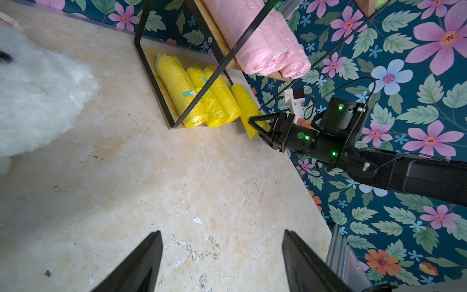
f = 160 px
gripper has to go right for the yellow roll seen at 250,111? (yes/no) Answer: yes
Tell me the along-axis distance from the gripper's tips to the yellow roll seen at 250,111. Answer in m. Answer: Still 0.335 metres.
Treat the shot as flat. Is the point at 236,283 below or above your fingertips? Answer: In the shot, the point at 236,283 is below the fingertips.
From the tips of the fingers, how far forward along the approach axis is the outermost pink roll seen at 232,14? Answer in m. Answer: 0.205 metres.
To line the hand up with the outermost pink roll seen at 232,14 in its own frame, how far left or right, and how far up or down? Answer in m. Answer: The gripper should go 0.009 metres to the right and 0.137 metres up.
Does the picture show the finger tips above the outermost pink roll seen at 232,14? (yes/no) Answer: No.
